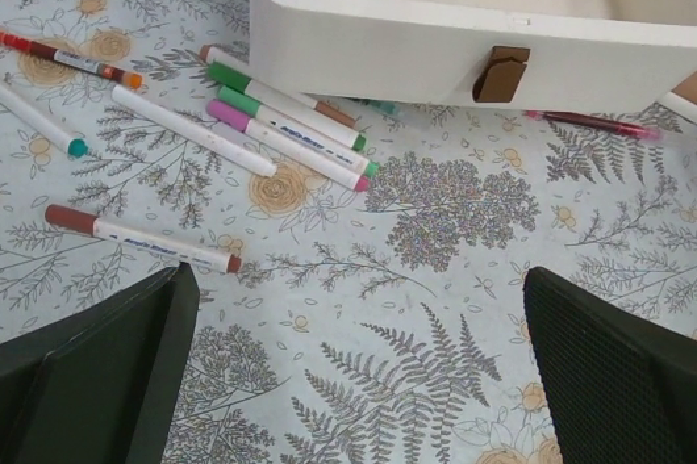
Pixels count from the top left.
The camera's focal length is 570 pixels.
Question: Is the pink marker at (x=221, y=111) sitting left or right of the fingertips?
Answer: left

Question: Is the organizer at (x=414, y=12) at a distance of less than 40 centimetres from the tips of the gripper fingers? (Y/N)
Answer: Y

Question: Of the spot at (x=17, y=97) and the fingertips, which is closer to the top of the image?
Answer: the spot at (x=17, y=97)

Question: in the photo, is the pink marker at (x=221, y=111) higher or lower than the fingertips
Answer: higher

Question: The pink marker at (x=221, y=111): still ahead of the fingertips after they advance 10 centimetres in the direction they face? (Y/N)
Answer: Y

